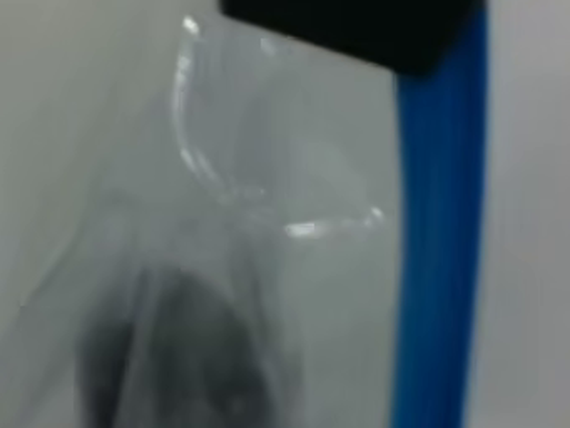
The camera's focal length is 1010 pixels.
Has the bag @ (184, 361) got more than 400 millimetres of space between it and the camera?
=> No.
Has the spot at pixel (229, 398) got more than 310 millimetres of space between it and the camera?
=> No.
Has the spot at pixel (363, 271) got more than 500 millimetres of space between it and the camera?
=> No.
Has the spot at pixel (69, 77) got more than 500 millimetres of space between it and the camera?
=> No.
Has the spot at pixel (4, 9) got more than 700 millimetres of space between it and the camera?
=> No.
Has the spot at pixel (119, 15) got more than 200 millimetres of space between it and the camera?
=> Yes.
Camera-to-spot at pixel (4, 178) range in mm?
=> Approximately 300 millimetres.
